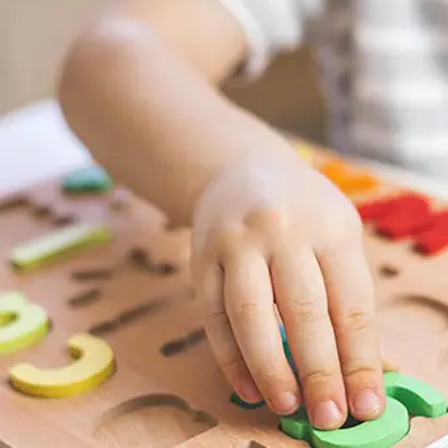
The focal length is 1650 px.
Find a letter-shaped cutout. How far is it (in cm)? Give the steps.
Pixel: (376, 429)
Opposite edges: (293, 438), (443, 397)
Apparent size = √((443 − 293)² + (438 − 397)²) = 156 px
Physical size ≈ 4.7 cm
Depth = focal length × physical size ÷ apparent size = 1650 × 4.7 ÷ 156 = 49.7 cm
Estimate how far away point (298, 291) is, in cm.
50.2
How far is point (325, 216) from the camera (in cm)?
52.3
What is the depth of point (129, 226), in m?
0.65
